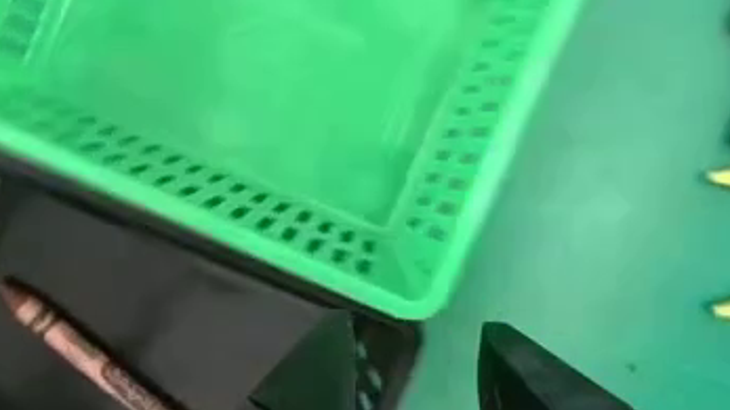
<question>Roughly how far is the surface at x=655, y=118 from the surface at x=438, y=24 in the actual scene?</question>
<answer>2.9 in</answer>
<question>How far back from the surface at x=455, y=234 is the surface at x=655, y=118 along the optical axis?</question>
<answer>2.2 in</answer>
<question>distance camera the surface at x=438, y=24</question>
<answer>8.4 in</answer>
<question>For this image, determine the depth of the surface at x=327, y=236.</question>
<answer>7.3 in</answer>
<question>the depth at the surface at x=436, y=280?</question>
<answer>6.2 in</answer>
